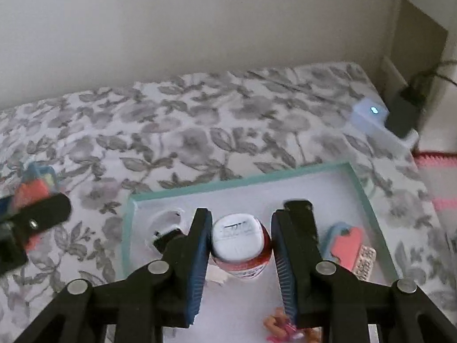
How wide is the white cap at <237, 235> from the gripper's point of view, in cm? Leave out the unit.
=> 2.1
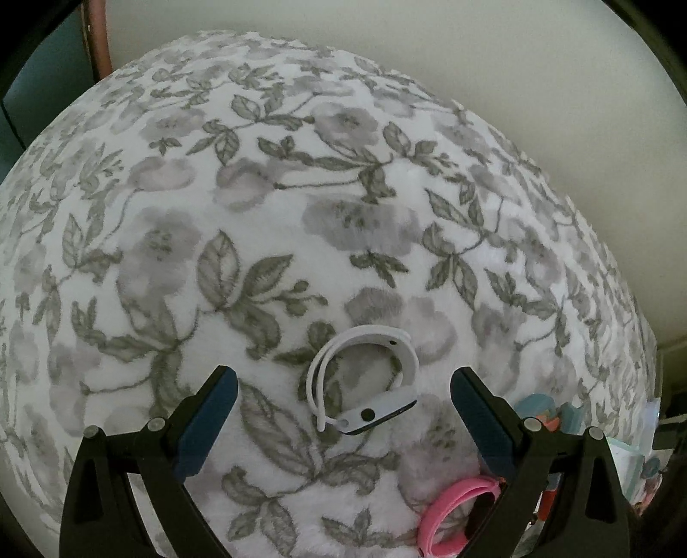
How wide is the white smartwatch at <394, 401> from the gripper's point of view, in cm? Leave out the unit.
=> 5.8
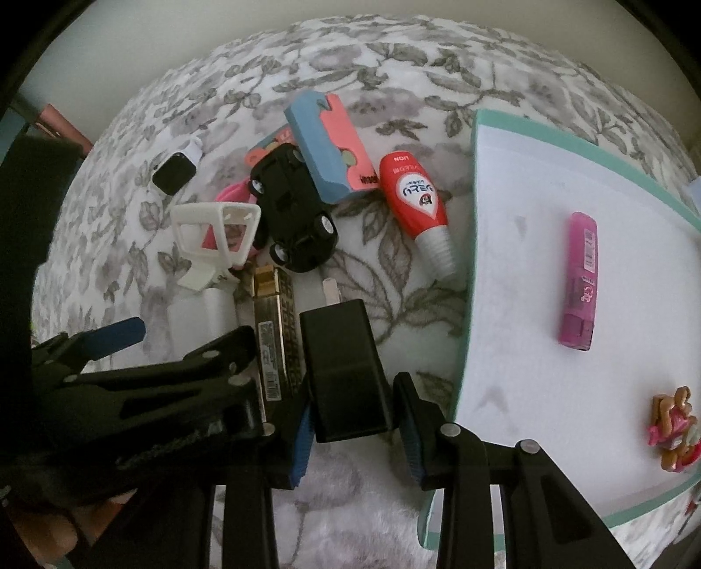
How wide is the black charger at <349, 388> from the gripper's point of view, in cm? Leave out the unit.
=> 2.9
